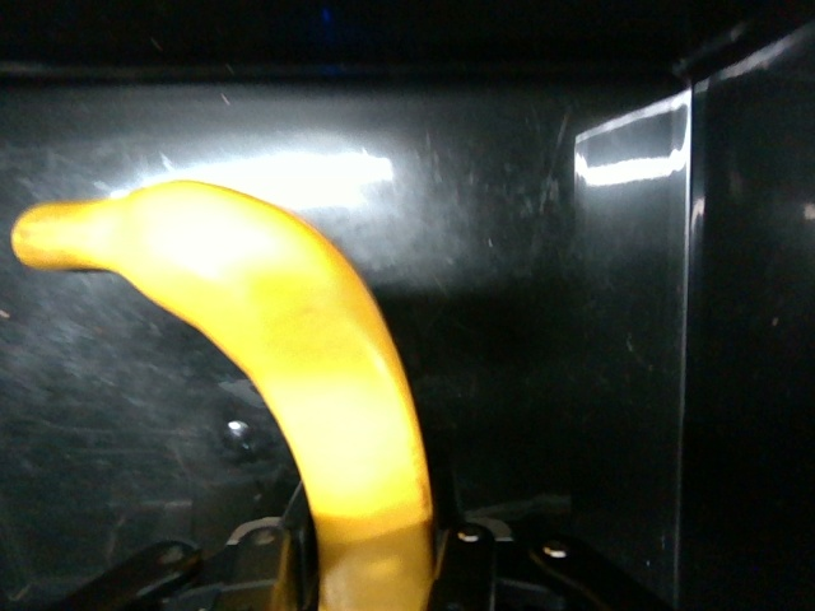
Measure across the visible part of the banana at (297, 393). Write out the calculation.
True size ~ 11.6 cm
Opposite edges: (127, 194), (432, 550)
Apparent size = sqrt((432 - 127)**2 + (550 - 194)**2) = 469 px
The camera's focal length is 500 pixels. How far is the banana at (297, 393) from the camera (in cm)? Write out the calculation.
Distance = focal length * true size / apparent size = 500 * 11.6 / 469 = 12.4 cm
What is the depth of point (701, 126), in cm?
15.5
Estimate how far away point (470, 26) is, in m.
0.129
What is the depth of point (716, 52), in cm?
14.3
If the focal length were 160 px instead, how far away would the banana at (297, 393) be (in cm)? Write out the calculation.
Distance = focal length * true size / apparent size = 160 * 11.6 / 469 = 4.0 cm
